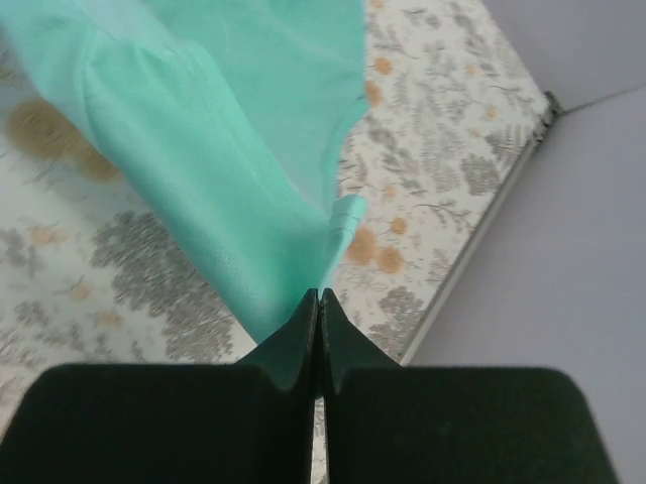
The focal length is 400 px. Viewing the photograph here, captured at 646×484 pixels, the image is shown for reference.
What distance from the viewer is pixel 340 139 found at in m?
0.391

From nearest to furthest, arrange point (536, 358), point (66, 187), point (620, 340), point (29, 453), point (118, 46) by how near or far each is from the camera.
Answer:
point (29, 453) < point (118, 46) < point (66, 187) < point (620, 340) < point (536, 358)

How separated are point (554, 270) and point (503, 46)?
0.305 m

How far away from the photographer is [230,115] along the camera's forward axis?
7.88 inches

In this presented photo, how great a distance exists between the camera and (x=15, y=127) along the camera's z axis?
27.7 cm

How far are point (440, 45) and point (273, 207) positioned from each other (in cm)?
38.0

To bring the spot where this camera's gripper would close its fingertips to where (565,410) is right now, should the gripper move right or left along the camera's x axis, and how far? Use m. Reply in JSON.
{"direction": "right", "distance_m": 0.021}

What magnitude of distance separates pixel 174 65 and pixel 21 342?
22.6 centimetres

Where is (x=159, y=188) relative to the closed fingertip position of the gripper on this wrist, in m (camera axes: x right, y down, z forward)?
(-0.071, -0.045, 0.027)

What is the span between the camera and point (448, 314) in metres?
0.478

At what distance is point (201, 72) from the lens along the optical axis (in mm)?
194

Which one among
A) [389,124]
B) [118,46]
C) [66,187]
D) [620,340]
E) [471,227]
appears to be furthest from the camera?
[471,227]

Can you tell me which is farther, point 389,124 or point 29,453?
point 389,124

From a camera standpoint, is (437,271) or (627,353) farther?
(437,271)

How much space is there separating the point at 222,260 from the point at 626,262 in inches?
14.60

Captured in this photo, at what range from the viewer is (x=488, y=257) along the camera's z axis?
1.628ft

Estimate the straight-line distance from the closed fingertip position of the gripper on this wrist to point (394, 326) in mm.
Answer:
289

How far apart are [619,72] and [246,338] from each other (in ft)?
1.812

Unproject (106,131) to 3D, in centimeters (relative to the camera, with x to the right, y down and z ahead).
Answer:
(-9.7, -5.1, 17.5)

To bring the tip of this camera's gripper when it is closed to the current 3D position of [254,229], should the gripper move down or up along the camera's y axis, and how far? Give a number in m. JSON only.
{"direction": "up", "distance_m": 0.027}

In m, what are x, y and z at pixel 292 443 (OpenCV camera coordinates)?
(-0.005, 0.028, 0.057)

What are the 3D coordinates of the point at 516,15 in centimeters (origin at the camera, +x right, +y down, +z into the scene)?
(25.1, -30.0, 51.0)

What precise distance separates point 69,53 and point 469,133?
0.428 m

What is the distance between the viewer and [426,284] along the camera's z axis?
443mm

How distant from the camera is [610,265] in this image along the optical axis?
367 millimetres

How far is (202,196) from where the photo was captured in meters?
0.187
